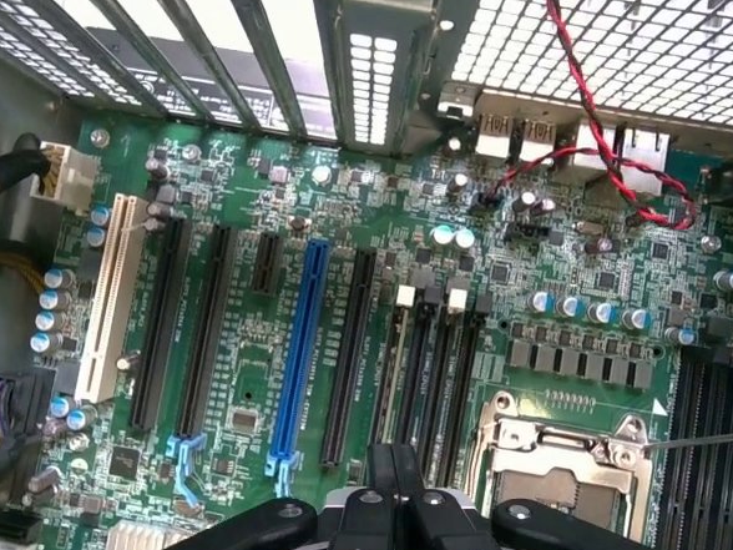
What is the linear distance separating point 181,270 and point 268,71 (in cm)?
9.9

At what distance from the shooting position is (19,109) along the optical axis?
7.38 inches

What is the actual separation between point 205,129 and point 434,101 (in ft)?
0.331

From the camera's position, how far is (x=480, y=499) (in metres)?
0.205

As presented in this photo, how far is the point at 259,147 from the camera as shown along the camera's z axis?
8.50 inches

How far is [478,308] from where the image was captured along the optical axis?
193 mm

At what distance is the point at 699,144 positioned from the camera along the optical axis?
0.636 ft

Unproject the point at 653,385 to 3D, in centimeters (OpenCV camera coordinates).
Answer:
(12.3, 4.7, 21.1)

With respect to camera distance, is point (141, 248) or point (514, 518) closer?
point (514, 518)

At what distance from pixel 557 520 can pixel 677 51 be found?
130 millimetres

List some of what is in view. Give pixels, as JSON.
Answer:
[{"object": "red-black wire", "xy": [596, 129]}]

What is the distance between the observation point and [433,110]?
20.3cm

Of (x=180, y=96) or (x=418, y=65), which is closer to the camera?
(x=418, y=65)

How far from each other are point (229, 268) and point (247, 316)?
0.022 metres

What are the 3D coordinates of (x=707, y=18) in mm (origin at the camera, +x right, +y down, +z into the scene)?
(86, -65, 124)

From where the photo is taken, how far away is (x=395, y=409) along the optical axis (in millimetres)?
209

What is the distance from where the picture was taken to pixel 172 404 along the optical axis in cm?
20.8

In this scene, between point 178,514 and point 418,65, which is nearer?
point 418,65
